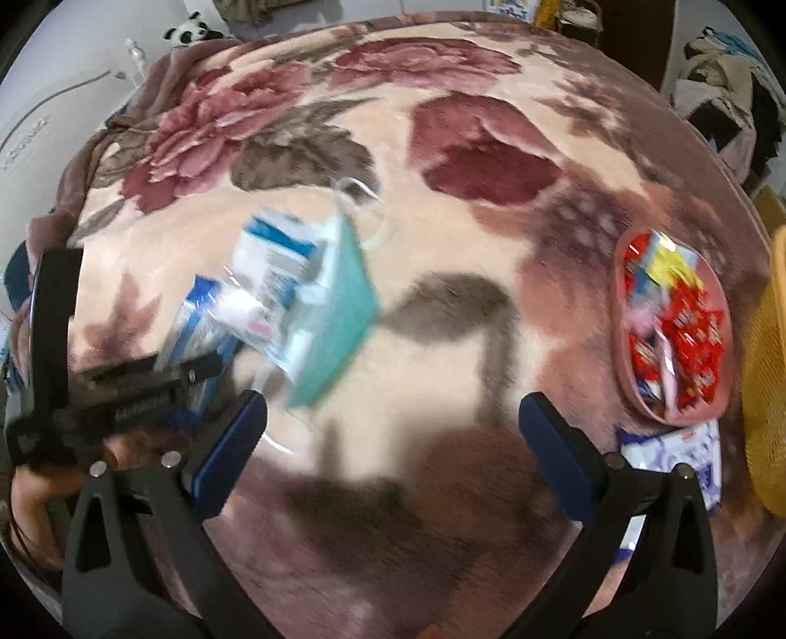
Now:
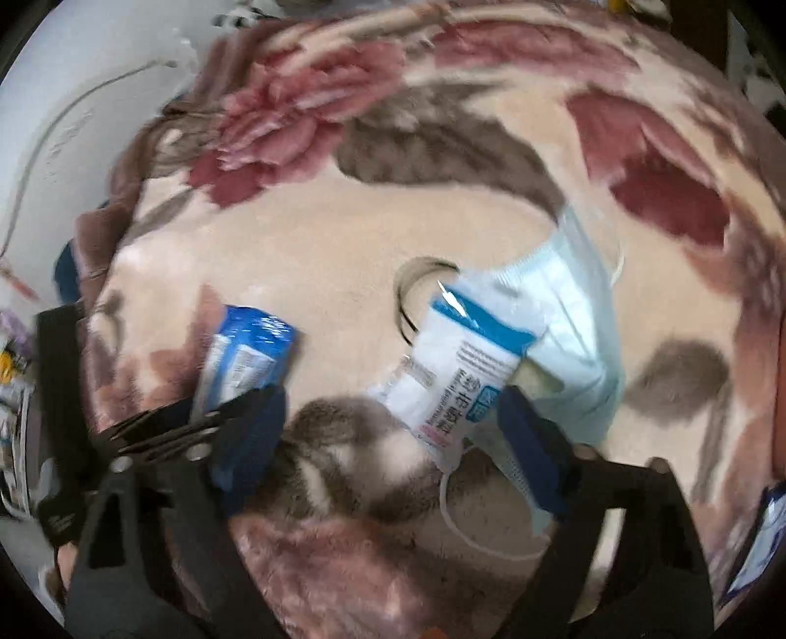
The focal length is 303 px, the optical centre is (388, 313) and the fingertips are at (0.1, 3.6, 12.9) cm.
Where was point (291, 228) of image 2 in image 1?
[184, 225]
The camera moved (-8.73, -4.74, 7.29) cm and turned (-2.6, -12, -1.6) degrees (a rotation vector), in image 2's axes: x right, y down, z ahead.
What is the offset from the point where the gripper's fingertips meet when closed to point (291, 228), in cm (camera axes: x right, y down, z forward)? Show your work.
In image 1: (184, 225)
Lens distortion: too large to triangulate
Depth ≈ 25.4 cm
Right of the camera ≈ -8.7 cm
Down from the camera ≈ -7.6 cm
Offset = (right, down, depth) − fingertips = (-8.7, -7.6, 25.4) − (0.1, 3.6, 12.9) = (-8.8, -11.2, 12.5) cm
Would the fingertips close on that exact spot? no
